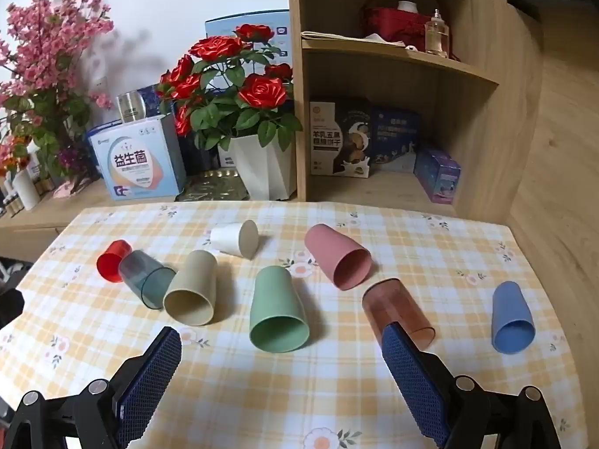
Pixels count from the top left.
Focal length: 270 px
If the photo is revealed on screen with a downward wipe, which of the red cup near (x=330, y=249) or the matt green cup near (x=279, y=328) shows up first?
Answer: the red cup
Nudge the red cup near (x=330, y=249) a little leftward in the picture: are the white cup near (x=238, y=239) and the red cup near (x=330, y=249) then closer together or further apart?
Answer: closer together
